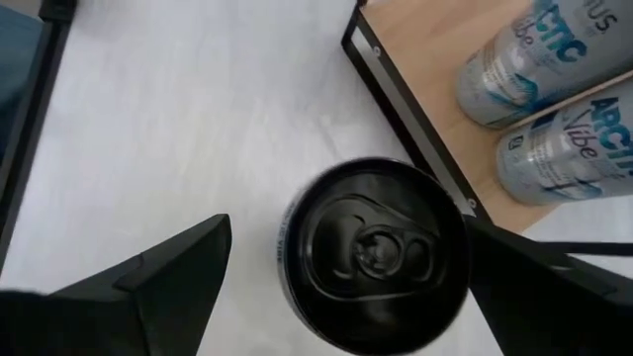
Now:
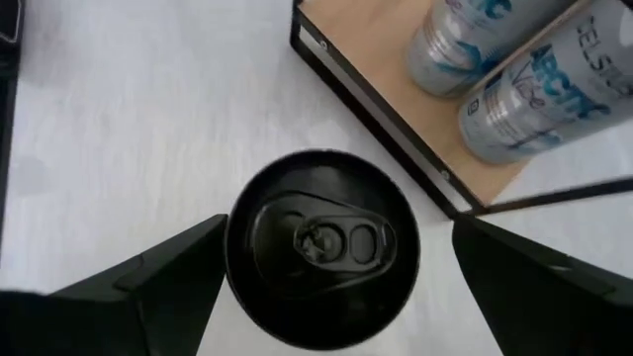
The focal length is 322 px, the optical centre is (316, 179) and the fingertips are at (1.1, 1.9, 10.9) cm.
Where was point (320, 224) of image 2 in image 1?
[379, 232]
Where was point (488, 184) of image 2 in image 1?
[511, 221]
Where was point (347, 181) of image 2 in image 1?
[408, 195]
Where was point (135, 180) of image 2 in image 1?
[165, 148]
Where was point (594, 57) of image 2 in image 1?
out of view
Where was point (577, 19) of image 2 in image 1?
out of view
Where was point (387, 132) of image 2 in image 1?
[418, 147]
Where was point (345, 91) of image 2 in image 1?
[386, 100]
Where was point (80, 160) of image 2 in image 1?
[114, 118]
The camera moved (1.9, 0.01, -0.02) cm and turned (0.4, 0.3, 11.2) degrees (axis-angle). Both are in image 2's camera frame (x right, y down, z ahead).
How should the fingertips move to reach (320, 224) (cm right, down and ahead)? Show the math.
Same point in image 1: (379, 232)
Lens distortion: small
Corrected for the turn = (379, 232) rotated by (-0.4, -0.3, -11.2) degrees = (387, 221)
Disparity in x = 387 - 320 = 67 px
Pixels from centre = 387 - 316 = 71 px
Depth = (focal length * move right - pixels from centre * move ahead) / disparity = (322 * 1.9 - 71 * (-0.02)) / 67 = (611.8 - (-1.42)) / 67 = 613.22 / 67 = 9.2 cm
Right of the camera = (x - centre x) * depth / focal length = (320 - 316) * 9.2 / 322 = 0.1 cm
Down from the camera = (y - centre y) * depth / focal length = (224 - 179) * 9.2 / 322 = 1.3 cm
Offset = (right, down, depth) - fingertips = (0.1, 1.3, 9.2) - (1.1, 1.9, 10.9) = (-1.0, -0.6, -1.7) cm
If I closed now, would that point be between the fingertips? maybe
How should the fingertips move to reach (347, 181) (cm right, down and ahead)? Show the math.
Same point in image 1: (408, 195)
Lens distortion: small
Corrected for the turn = (408, 195) rotated by (-0.4, -0.3, -11.2) degrees = (408, 179)
Disparity in x = 408 - 347 = 61 px
Pixels from centre = 408 - 316 = 92 px
Depth = (focal length * move right - pixels from centre * move ahead) / disparity = (322 * 1.9 - 92 * (-0.02)) / 61 = (611.8 - (-1.84)) / 61 = 613.64 / 61 = 10.1 cm
Right of the camera = (x - centre x) * depth / focal length = (347 - 316) * 10.1 / 322 = 1.0 cm
Down from the camera = (y - centre y) * depth / focal length = (181 - 179) * 10.1 / 322 = 0.1 cm
Offset = (right, down, depth) - fingertips = (1.0, 0.1, 10.1) - (1.1, 1.9, 10.9) = (-0.1, -1.8, -0.8) cm
If I closed now, would that point be between the fingertips? no
